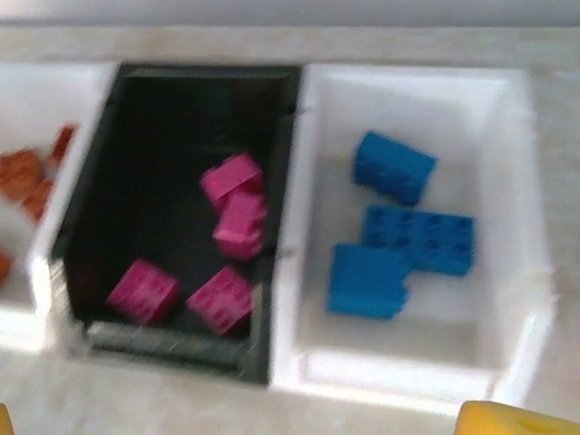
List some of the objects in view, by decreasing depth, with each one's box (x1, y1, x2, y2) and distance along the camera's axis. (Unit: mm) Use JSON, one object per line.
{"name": "orange toy brick", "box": [46, 123, 78, 170], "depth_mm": 365}
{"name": "orange toy brick", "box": [22, 179, 53, 223], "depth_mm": 358}
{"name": "black plastic bin", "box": [52, 65, 301, 383], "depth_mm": 342}
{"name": "pink toy brick", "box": [201, 153, 265, 211], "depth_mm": 323}
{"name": "pink toy brick", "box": [107, 259, 179, 324], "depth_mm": 307}
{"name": "blue toy brick", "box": [352, 131, 438, 206], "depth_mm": 307}
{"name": "pink toy brick", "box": [214, 191, 267, 261], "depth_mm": 303}
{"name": "pink toy brick", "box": [187, 267, 252, 336], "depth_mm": 296}
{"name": "blue toy brick", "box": [361, 205, 474, 276], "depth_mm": 293}
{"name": "white plastic bin", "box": [271, 65, 555, 413], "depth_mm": 279}
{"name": "blue toy brick", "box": [327, 243, 411, 319], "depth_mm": 277}

